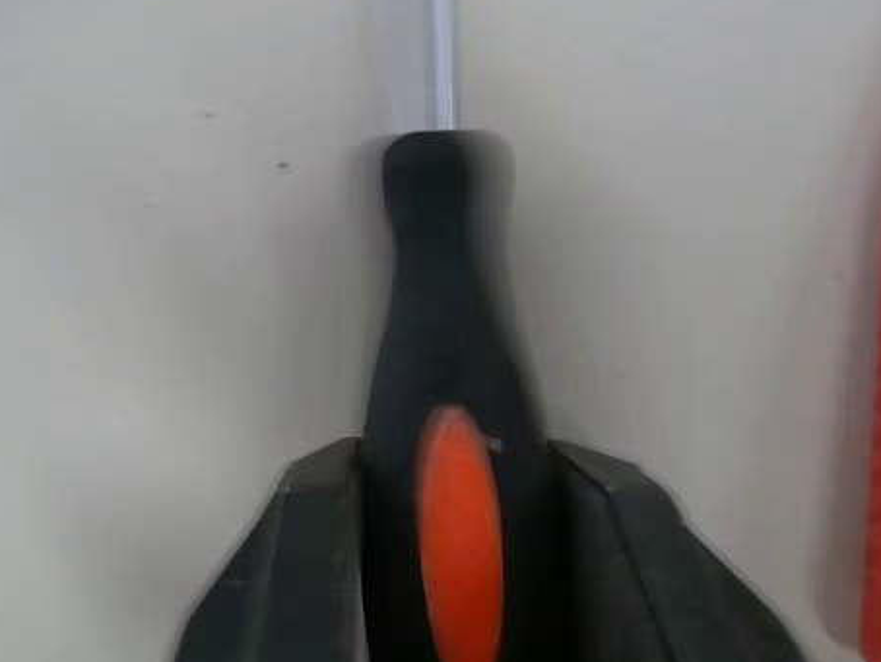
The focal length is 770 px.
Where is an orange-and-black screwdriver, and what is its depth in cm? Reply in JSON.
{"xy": [460, 523], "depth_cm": 8.5}
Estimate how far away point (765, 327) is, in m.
0.10
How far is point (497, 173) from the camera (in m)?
0.10
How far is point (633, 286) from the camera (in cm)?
10.1
